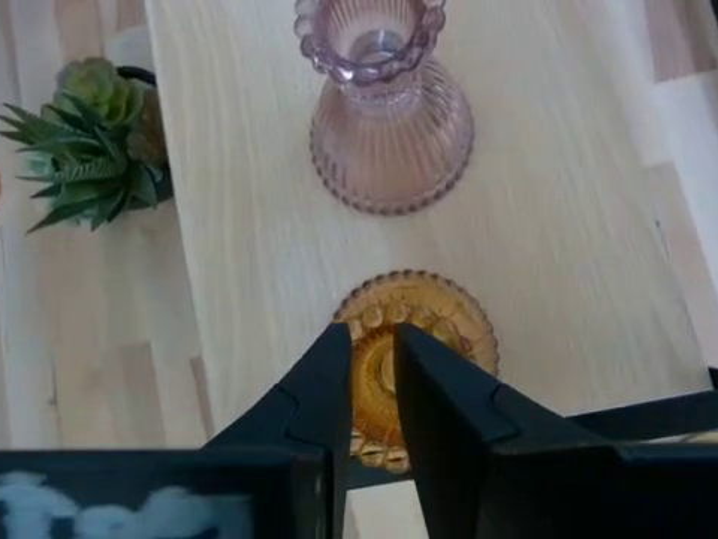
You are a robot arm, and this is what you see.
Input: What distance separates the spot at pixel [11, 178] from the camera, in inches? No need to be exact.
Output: About 16 inches.
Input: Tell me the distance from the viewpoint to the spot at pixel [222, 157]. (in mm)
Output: It's roughly 220 millimeters from the lens.
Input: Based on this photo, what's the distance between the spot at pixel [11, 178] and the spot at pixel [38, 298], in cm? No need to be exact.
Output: About 11 centimeters, straight-line.
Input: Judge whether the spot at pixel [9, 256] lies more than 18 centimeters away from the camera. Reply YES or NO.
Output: YES
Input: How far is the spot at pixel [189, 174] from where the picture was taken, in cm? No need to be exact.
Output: About 22 centimeters.
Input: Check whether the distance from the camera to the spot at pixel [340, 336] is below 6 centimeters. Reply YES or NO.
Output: NO
